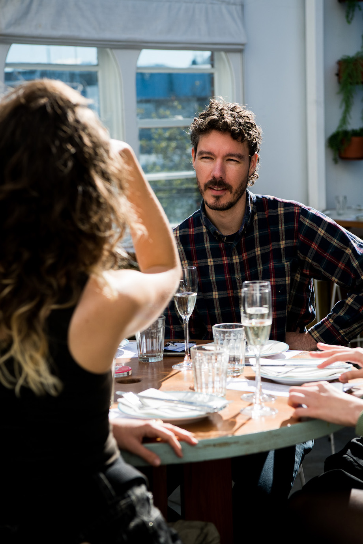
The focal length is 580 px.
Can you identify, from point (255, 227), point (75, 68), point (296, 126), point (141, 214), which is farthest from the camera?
point (296, 126)

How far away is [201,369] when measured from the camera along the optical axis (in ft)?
4.11

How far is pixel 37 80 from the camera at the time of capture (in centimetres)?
92

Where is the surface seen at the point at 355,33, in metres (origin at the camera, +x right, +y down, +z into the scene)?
(1.51, -2.07, 5.00)

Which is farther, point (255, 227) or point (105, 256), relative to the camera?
point (255, 227)

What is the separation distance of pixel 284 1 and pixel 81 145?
14.6 ft

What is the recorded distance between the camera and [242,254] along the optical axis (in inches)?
85.6

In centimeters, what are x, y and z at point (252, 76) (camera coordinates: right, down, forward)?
(58, -160, 471)

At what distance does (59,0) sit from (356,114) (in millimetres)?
2704

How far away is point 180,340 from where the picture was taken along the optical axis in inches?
73.1

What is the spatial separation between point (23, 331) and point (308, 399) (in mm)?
620

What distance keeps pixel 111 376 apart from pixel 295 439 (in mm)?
393

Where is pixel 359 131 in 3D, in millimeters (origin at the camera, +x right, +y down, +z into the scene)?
(1515, -1193, 4898)

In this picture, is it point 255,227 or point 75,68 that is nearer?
point 255,227

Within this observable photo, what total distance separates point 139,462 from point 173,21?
3.87 m

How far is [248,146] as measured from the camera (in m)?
2.27

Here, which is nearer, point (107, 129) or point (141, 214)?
point (107, 129)

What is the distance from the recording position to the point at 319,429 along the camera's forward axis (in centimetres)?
116

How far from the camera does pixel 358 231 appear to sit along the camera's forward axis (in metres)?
4.11

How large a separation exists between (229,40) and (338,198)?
4.93 feet

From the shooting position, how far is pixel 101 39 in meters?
3.98

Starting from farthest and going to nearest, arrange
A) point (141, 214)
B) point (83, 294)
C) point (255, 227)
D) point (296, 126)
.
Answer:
point (296, 126)
point (255, 227)
point (141, 214)
point (83, 294)

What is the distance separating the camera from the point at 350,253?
2100 mm
